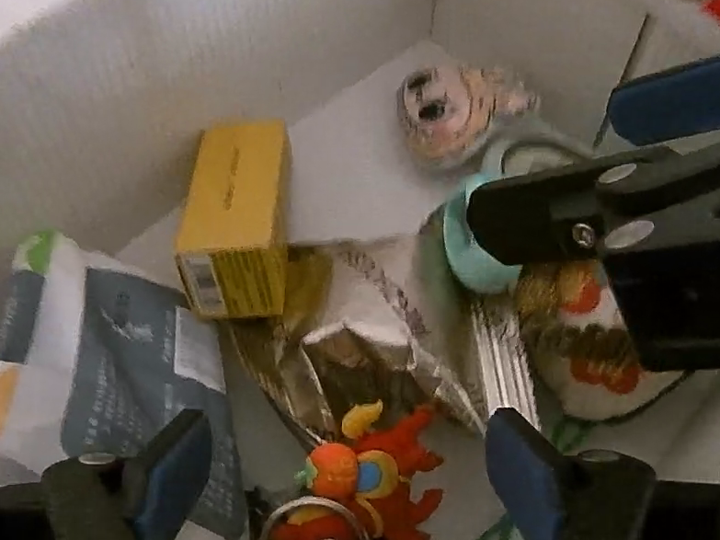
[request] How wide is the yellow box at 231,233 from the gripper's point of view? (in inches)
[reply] 1.3 in.
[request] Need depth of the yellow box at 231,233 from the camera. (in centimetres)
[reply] 20.8 cm.
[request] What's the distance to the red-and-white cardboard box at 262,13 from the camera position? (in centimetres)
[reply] 23.2 cm.
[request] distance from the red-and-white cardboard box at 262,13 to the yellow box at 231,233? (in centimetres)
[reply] 8.3 cm.
